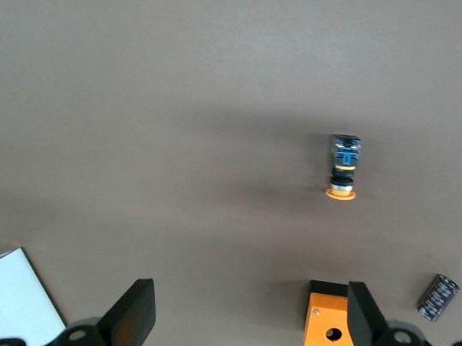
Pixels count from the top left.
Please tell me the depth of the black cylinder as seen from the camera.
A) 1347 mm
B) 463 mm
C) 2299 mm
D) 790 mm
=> B
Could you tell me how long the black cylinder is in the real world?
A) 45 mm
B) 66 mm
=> B
